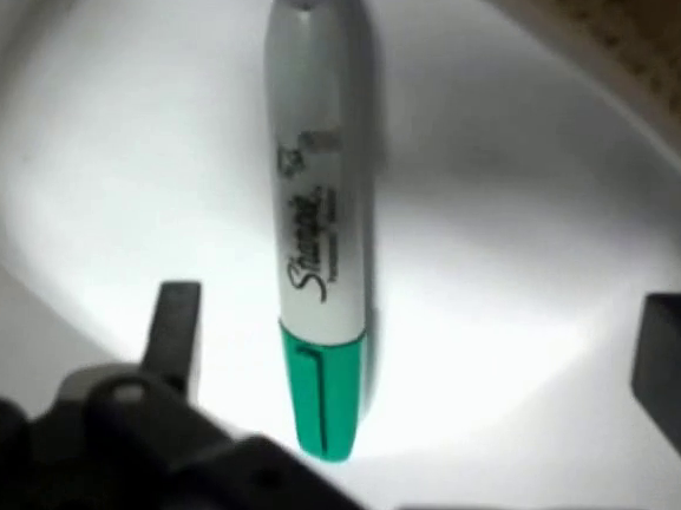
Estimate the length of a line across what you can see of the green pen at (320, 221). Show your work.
True size ≈ 1.9 cm
Edges: (276, 223), (362, 220)
Size in the image = √((362 - 276)² + (223 - 220)²) = 86 px
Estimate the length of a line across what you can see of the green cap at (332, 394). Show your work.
True size ≈ 1.9 cm
Edges: (291, 393), (361, 396)
Size in the image = √((361 - 291)² + (396 - 393)²) = 70 px
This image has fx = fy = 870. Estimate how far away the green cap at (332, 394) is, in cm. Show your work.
Distance = focal length × true size / size in the image = 870 × 1.9 / 70 = 23.6 cm
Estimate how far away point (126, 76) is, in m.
0.193
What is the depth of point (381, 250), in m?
0.212
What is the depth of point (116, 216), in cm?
22.0
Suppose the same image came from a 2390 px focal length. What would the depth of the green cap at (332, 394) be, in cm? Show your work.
Distance = focal length × true size / size in the image = 2390 × 1.9 / 70 = 64.9 cm
